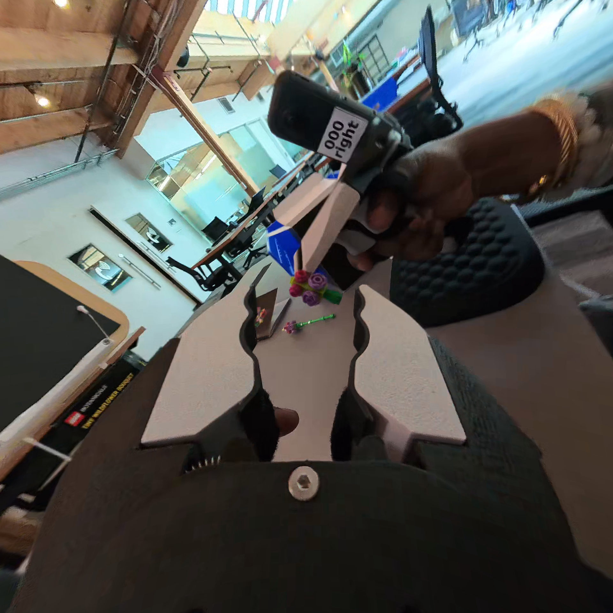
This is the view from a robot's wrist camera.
[request] How far is the spot at pixel <476, 178> from me, looking through this camera? In centimeters, please.
[reply] 20 cm, roughly.
[request] In this picture, how far from the camera is the spot at pixel <125, 263>? In centimeters, please.
[reply] It's 452 cm away.
[request] distance camera the spot at pixel <285, 276>
In centimeters, please.
[reply] About 63 cm from the camera.
[request] From the camera's viewpoint, is the spot at pixel <396, 284> closer in than the spot at pixel <601, 449>? (yes/no)
[reply] No
[request] Distance of the spot at pixel <579, 509> from the lens? In centimeters, please.
[reply] 11 cm, roughly.
[request] How far is the spot at pixel <209, 279> from me, looking through this camera? In centimeters, please.
[reply] It's 343 cm away.
